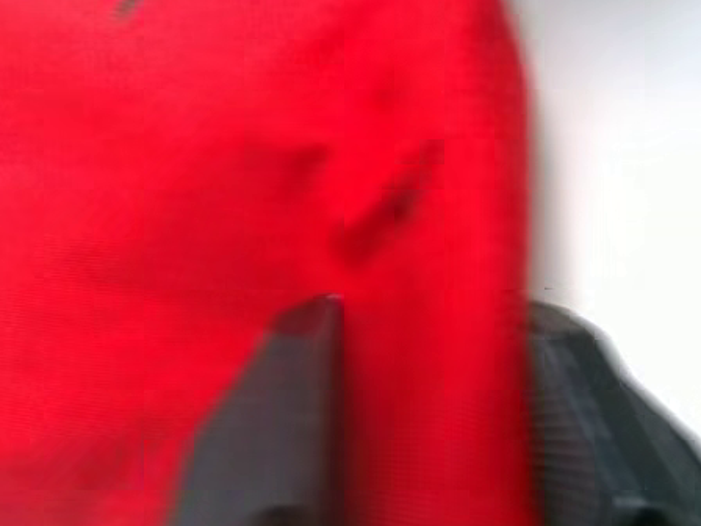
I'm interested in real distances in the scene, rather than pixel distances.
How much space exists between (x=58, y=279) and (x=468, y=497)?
0.075m

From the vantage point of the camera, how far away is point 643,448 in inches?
2.47

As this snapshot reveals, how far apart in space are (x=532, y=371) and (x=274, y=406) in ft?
0.096

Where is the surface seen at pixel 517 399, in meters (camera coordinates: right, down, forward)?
(0.019, 0.016, 0.070)

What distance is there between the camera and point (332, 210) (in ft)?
0.338

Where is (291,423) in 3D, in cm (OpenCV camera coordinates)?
(-0.6, 1.6, 6.3)

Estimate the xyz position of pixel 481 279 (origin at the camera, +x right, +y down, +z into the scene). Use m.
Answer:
(0.016, 0.002, 0.074)

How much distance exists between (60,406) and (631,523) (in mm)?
76

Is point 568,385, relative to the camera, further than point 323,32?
No

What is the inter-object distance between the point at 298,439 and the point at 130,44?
0.104 meters

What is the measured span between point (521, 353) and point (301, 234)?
4.4 centimetres

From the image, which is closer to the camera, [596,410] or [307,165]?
[596,410]

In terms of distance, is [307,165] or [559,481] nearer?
[559,481]

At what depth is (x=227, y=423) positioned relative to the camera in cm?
6.4

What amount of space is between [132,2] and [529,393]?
0.417 ft

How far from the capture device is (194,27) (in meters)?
0.133

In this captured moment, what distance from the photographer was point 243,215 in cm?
10.5

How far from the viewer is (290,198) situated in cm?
10.8

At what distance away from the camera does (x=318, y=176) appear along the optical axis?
11.0 centimetres

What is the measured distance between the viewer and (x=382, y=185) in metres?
0.096

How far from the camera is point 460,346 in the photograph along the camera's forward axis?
2.84 inches
